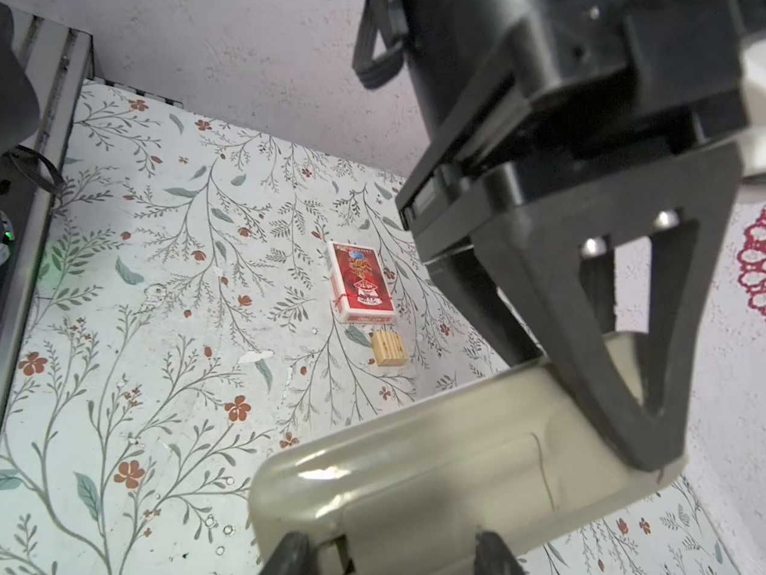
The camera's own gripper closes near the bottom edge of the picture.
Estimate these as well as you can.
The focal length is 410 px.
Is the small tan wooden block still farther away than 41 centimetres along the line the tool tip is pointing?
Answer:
No.
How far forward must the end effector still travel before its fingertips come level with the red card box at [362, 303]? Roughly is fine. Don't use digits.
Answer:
Thirty-one centimetres.
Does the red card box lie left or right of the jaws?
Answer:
Left.
